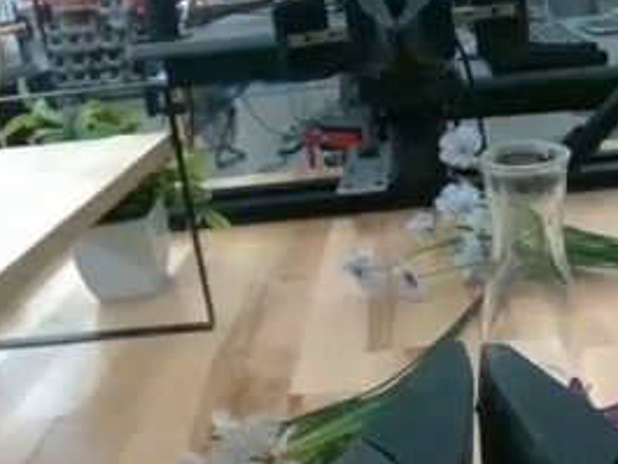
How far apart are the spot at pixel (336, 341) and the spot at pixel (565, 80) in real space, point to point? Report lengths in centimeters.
Roughly 69.1 cm in a straight line.
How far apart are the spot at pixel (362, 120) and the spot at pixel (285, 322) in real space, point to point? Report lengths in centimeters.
Roughly 29.3 cm in a straight line.
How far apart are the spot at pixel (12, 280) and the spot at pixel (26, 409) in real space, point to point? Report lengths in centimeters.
Roughly 20.1 cm in a straight line.
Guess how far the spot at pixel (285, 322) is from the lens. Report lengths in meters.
Close to 0.575 m.
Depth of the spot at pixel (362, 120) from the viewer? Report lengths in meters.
Its depth is about 0.791 m.
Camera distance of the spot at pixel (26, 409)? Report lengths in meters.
0.511 m.
